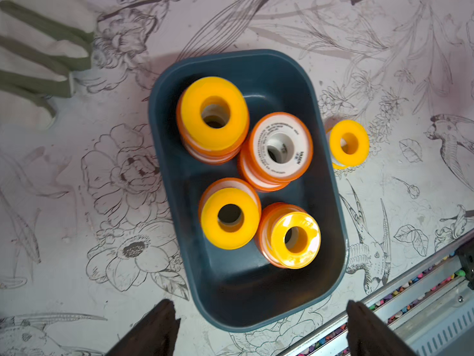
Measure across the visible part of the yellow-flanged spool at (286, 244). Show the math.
Actual span ~ 6.5 cm
Edges: (280, 267), (297, 206)
Apparent span = sqrt((297 - 280)**2 + (267 - 206)**2) = 63 px
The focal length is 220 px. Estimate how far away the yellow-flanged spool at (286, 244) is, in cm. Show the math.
Depth = focal length * actual span / apparent span = 220 * 6.5 / 63 = 22.7 cm
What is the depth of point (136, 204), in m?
0.25
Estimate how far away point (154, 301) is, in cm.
25.0
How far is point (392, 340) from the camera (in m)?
0.07
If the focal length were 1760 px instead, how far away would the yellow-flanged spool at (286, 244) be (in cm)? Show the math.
Depth = focal length * actual span / apparent span = 1760 * 6.5 / 63 = 181.6 cm
